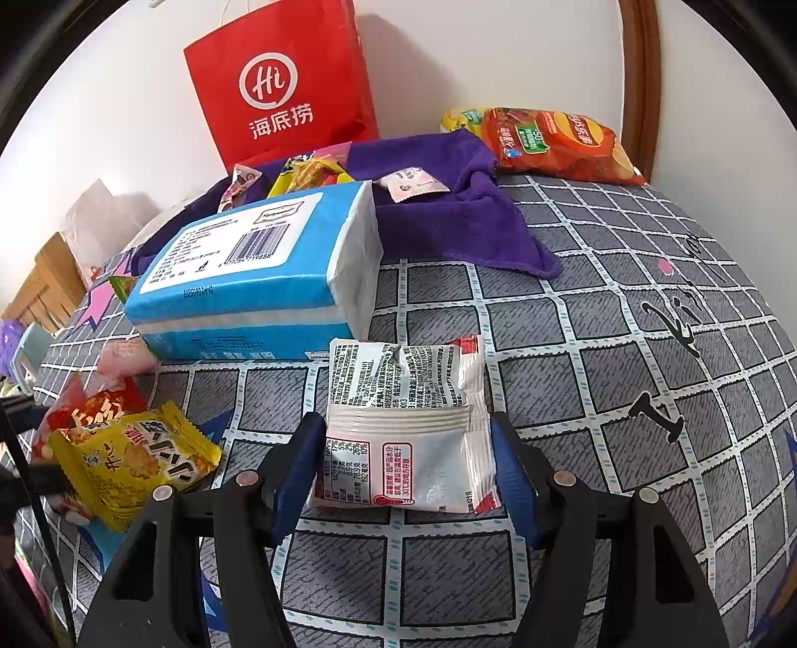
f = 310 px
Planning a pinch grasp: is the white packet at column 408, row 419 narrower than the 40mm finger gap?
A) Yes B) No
B
